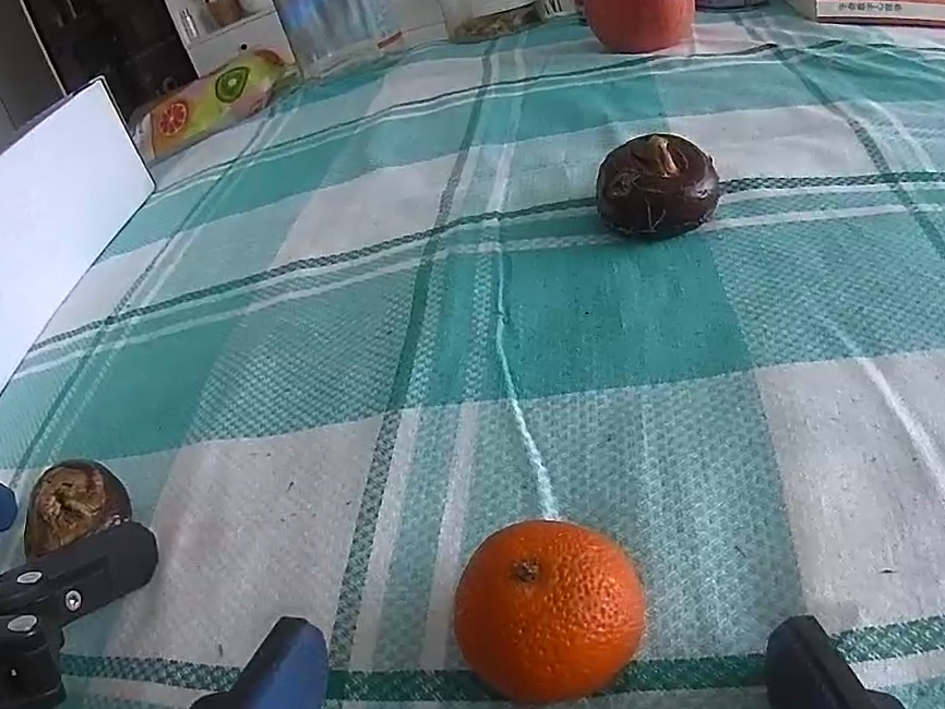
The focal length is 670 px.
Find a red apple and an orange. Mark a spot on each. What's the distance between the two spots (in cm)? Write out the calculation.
Red apple: at (640, 3), depth ≈ 32.9 cm
Orange: at (550, 609), depth ≈ 11.3 cm
Gap across the image ≈ 29.3 cm
Depth gap = 32.9 - 11.3 = 21.6 cm
Distance = √(gap across the image² + depth gap²) = √(29.3² + 21.6²) = 36.4 cm
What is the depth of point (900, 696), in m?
0.108
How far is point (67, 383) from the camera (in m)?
0.253
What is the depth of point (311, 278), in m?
0.252
